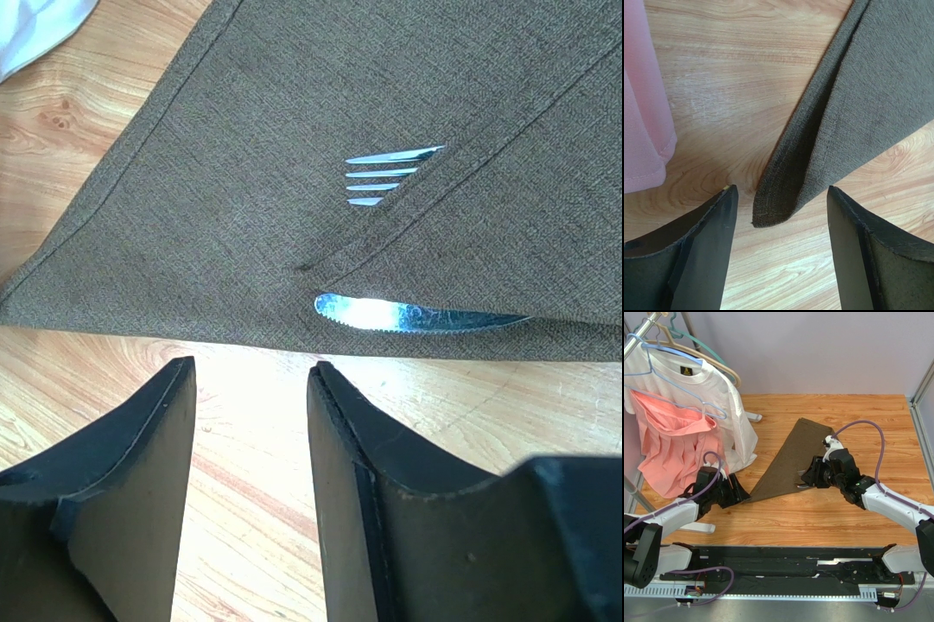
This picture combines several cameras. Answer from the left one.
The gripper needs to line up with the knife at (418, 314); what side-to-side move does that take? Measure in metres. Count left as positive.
-0.065

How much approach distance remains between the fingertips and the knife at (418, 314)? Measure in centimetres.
5.4

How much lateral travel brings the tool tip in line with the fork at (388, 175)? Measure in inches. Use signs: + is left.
-2.2

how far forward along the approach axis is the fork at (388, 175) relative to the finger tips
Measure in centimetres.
9.9

